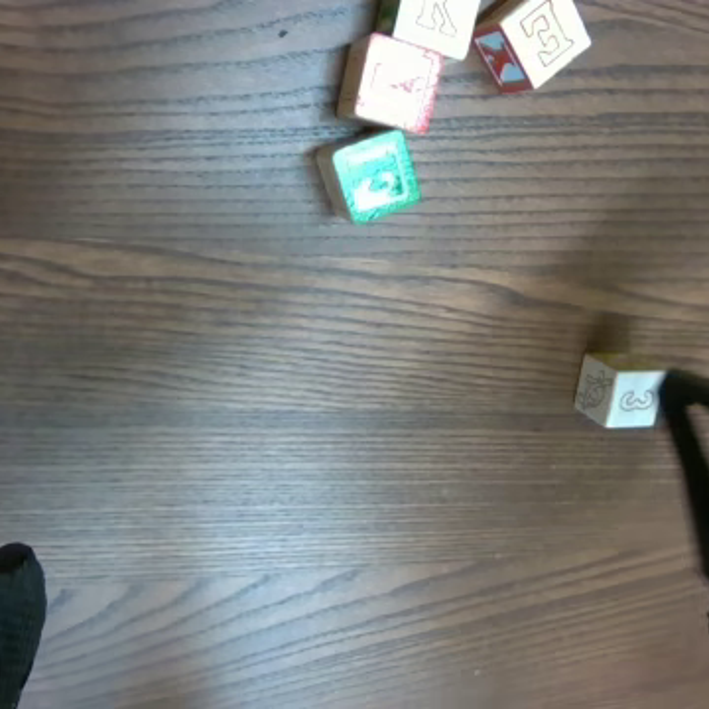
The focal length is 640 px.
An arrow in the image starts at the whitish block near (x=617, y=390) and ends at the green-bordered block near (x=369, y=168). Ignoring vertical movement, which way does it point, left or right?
left
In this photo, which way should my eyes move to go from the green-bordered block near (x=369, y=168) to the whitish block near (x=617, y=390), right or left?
right
